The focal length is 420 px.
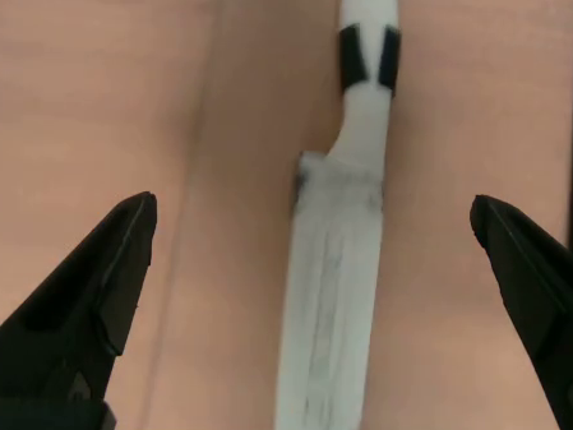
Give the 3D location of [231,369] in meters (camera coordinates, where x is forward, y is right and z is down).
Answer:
(0.213, -0.028, 0.079)

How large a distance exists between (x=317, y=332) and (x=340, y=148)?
9.4 centimetres

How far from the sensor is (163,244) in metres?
0.223

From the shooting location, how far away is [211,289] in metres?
0.219

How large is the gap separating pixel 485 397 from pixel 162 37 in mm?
265

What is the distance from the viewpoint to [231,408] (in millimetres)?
210

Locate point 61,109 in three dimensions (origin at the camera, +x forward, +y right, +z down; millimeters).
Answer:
(235, -127, -60)

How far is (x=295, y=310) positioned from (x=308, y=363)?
26 millimetres

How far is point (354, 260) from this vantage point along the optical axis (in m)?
0.207

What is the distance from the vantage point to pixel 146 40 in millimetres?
241

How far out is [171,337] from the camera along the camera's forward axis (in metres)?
0.215

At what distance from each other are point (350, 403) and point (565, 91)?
0.210m

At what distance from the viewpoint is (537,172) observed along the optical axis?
9.03 inches

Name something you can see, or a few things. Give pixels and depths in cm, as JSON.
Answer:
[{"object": "knife", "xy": [341, 268], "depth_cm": 20.7}]

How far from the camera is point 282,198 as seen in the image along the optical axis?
226 millimetres
